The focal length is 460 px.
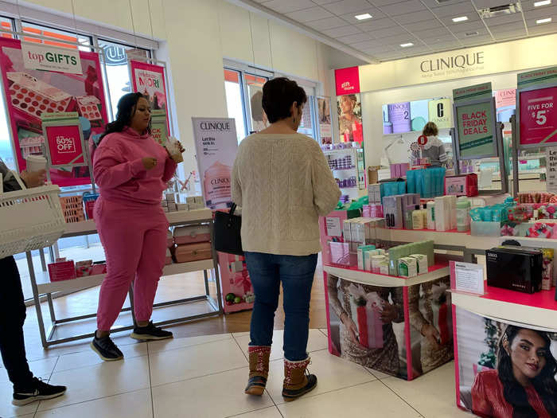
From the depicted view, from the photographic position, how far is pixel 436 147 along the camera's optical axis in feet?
21.5

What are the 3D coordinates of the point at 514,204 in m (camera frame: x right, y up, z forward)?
(1.30, 0.03, 2.51)

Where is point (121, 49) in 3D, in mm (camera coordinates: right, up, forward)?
(-2200, 2228, 6371)

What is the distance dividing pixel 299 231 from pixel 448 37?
8668 millimetres

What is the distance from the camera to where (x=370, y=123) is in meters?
11.9

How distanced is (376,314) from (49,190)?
5.98 feet

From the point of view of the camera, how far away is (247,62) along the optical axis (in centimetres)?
847

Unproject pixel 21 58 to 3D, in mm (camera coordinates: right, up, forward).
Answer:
(-2469, 1447, 4379)

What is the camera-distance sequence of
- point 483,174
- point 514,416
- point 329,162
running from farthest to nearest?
point 329,162
point 483,174
point 514,416

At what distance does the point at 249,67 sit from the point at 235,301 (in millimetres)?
5971

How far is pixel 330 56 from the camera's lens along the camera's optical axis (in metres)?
11.9

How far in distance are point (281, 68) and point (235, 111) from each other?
171cm

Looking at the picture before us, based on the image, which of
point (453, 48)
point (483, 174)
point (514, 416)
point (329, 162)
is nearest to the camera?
point (514, 416)

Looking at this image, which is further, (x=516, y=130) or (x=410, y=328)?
(x=516, y=130)

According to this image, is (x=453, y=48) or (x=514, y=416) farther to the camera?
(x=453, y=48)

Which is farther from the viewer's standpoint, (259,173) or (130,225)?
(130,225)

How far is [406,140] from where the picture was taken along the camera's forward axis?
11.6 m

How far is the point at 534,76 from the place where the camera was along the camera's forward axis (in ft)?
9.93

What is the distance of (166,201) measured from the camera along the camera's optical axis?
3881 millimetres

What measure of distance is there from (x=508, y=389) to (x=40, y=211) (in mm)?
2246

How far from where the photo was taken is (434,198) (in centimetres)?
296

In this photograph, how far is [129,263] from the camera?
10.2 feet

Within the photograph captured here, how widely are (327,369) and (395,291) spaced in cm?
67
